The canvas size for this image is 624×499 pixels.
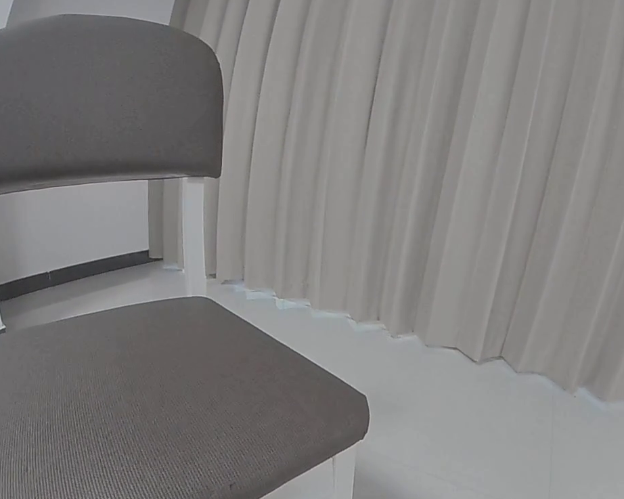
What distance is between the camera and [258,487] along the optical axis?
0.192 m

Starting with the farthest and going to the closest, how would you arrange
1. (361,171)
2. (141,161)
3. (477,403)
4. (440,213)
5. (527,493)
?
(361,171) > (440,213) > (477,403) > (527,493) > (141,161)

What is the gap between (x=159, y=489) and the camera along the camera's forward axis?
0.175 meters

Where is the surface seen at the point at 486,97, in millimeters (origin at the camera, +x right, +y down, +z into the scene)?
(594, -597, 1191)

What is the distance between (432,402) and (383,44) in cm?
148.1

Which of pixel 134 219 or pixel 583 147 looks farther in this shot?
pixel 134 219

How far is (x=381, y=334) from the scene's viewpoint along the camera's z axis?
1507mm

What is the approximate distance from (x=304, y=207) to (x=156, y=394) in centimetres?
149.9

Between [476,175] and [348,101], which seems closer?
[476,175]

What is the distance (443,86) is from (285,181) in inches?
32.24

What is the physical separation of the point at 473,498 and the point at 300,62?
6.063 feet

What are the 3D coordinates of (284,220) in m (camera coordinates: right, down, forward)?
(-0.132, -0.140, 1.773)

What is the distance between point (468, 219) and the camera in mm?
1265

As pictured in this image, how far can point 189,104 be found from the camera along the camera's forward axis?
1.571 feet

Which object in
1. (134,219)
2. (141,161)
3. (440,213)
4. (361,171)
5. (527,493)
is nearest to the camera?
(141,161)

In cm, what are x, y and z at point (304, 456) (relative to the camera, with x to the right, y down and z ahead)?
(-1.2, 13.8, 21.6)

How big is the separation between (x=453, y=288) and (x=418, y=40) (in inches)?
41.09

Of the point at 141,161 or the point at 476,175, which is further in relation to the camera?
the point at 476,175

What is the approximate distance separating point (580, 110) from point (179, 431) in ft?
4.683

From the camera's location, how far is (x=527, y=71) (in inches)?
43.56

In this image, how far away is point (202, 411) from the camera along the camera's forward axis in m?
0.252

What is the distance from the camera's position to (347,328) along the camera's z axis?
5.112ft

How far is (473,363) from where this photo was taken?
124.1cm
